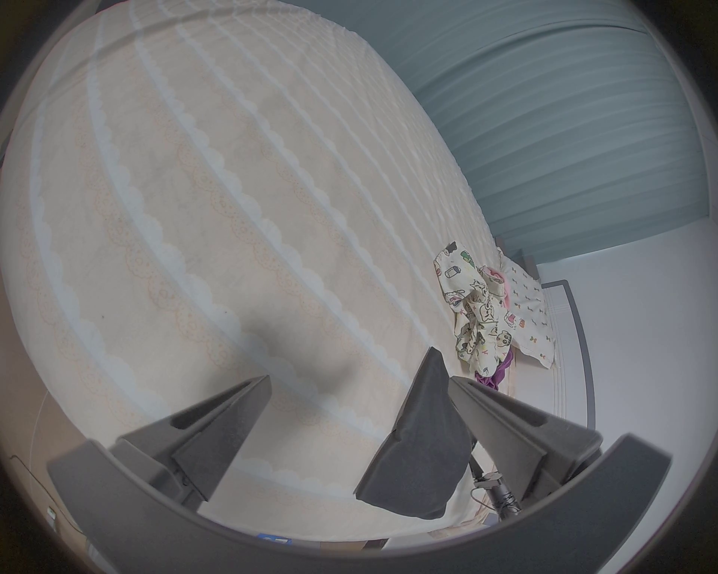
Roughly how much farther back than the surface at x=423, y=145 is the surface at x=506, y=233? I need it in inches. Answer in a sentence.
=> The surface at x=506, y=233 sits 32.1 in further back.
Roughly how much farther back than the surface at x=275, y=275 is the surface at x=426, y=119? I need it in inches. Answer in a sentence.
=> The surface at x=426, y=119 sits 22.9 in further back.
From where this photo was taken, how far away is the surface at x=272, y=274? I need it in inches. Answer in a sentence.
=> I'd estimate 5.9 in.
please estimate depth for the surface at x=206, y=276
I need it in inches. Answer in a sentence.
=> The surface at x=206, y=276 sits about 4.5 in away.
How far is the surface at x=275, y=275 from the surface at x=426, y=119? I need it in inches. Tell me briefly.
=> About 42.4 in, straight-line.
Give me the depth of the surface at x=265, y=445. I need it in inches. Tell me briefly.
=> About 4.5 in.
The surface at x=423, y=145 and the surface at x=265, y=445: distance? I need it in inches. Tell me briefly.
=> About 30.0 in, straight-line.
